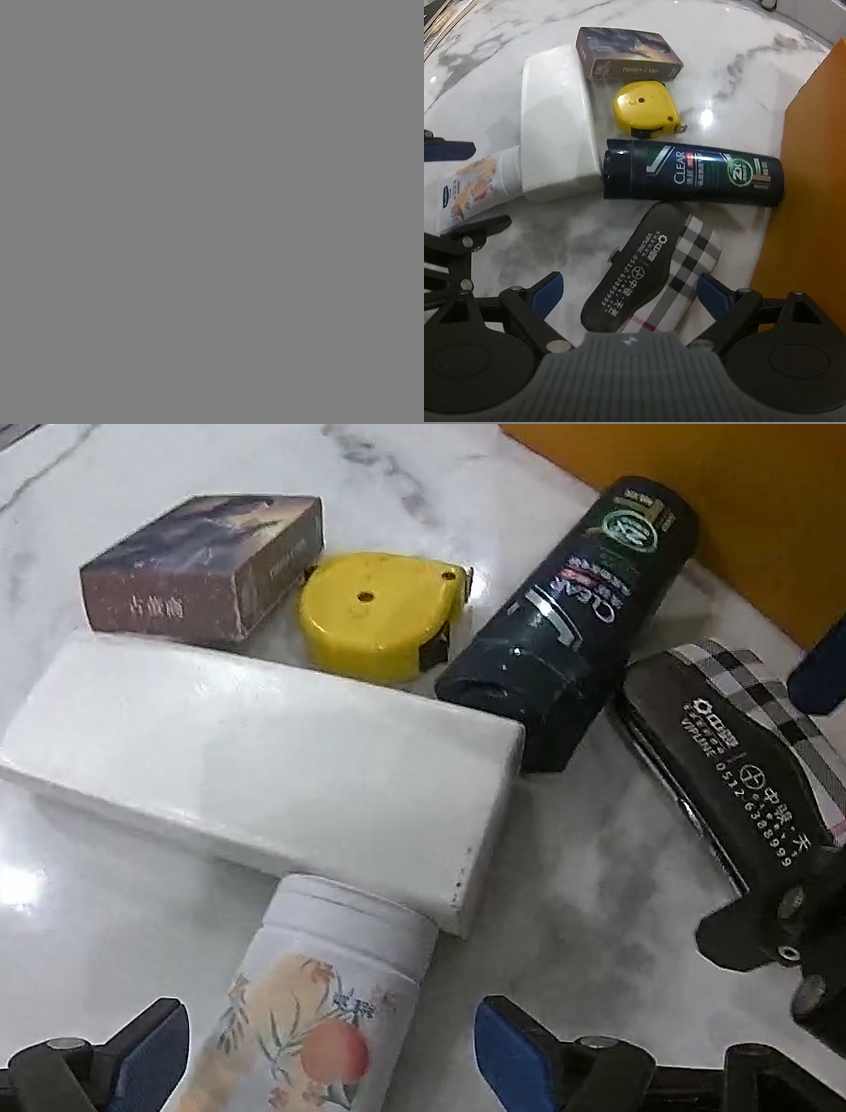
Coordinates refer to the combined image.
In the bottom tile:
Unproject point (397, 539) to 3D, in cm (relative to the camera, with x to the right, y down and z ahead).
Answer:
(-0.9, -9.4, 28.1)

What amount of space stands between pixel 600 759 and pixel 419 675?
66 millimetres

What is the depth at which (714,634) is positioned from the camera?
250 mm

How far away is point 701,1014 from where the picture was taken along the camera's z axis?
0.571 ft

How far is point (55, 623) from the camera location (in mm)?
265

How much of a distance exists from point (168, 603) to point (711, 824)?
17.3 cm

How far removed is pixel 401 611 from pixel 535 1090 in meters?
0.165

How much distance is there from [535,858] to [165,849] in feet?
0.362

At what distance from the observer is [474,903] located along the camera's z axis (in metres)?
0.176

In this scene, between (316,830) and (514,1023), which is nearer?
(514,1023)

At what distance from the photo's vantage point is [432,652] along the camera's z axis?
23.1 cm

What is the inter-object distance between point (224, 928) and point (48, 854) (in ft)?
0.226

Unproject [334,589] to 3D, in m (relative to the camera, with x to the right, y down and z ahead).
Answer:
(-0.029, -0.062, 0.236)

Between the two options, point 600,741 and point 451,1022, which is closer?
point 451,1022

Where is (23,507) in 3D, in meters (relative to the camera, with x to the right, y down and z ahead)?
(-0.210, -0.148, 0.321)

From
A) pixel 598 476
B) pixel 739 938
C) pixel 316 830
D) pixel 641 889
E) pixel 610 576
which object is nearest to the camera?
pixel 739 938

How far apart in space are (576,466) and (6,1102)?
1.044 ft

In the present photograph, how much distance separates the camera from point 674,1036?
0.171 metres

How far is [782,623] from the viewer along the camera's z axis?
0.250m

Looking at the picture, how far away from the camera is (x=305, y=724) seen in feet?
0.629

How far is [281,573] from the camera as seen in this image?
0.764 ft

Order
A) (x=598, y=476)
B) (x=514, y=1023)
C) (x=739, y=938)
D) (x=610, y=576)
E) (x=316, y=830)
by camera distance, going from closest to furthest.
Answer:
(x=514, y=1023)
(x=739, y=938)
(x=316, y=830)
(x=610, y=576)
(x=598, y=476)

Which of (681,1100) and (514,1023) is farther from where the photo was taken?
(514,1023)
